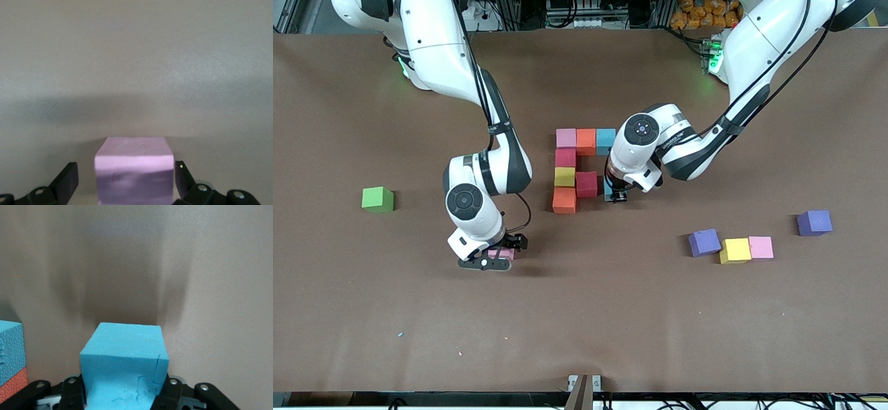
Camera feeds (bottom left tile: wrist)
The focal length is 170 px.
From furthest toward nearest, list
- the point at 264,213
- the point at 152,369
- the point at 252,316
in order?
the point at 252,316, the point at 264,213, the point at 152,369

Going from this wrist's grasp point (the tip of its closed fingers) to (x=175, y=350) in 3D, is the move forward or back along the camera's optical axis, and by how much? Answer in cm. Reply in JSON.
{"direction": "forward", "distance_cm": 2.4}

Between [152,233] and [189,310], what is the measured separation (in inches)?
3.41

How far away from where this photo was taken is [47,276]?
0.178 m

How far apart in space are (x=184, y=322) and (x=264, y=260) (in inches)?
3.82

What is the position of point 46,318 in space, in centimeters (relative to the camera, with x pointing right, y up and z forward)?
(-10.6, -1.0, 19.0)

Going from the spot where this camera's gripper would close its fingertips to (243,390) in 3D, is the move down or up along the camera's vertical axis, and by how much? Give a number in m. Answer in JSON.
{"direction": "down", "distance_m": 0.034}

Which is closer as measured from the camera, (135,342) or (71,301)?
(135,342)

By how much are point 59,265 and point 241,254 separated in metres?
0.185

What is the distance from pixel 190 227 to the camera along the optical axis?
156mm

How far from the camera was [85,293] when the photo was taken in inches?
7.08

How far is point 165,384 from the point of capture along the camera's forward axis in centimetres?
11.2

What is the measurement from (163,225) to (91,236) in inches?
2.81

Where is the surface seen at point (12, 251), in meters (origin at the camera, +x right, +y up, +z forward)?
(-0.132, 0.062, 0.174)

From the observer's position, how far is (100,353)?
108mm

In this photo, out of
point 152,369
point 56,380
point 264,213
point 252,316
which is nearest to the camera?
point 152,369

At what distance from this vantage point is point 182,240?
16.0 centimetres

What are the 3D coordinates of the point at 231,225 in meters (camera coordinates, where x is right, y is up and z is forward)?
(0.088, 0.078, 0.154)

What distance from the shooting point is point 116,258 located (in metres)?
0.168

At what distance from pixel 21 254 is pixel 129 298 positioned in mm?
124

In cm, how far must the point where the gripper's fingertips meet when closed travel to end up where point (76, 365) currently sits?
7.6

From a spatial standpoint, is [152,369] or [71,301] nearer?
[152,369]

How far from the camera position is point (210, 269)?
0.165 m

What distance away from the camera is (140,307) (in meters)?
0.179

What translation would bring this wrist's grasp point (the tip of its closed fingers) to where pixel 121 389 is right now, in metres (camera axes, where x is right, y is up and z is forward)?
(-0.001, 0.006, -0.050)
